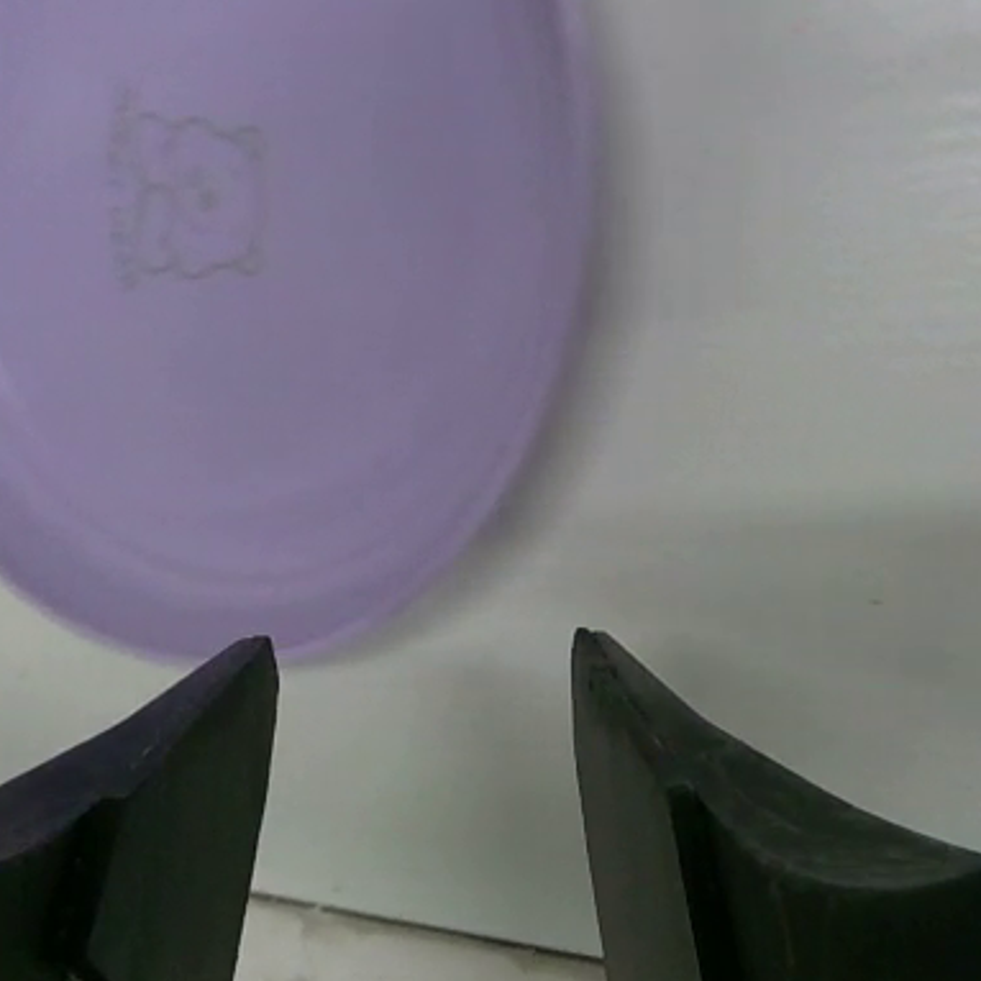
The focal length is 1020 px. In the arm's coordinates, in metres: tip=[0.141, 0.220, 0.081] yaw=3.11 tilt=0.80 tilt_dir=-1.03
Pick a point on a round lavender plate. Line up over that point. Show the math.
Round lavender plate: pixel (185, 247)
Where the gripper would land: (575, 573)
Gap right in the picture ≈ -0.090 m
Gap up in the picture ≈ 0.065 m
Picture right, in the arm's axes = (cos(yaw), sin(yaw)) = (cos(3.11), sin(3.11)) = (-1.000, 0.032)
Picture up, in the arm's axes = (-sin(yaw), cos(yaw)) = (-0.032, -1.000)
Move = gap right * picture right + gap up * picture up = -0.090 * (-1.000, 0.032) + 0.065 * (-0.032, -1.000) = (0.088, -0.068) m
New position = tip + move = (0.141, 0.220) + (0.088, -0.068) = (0.229, 0.152) m
Length of the move = sqrt(0.088^2 + (-0.068)^2) = 0.111 m
Lined up already (within 0.02 m)? 0.111 >= 0.02, so no
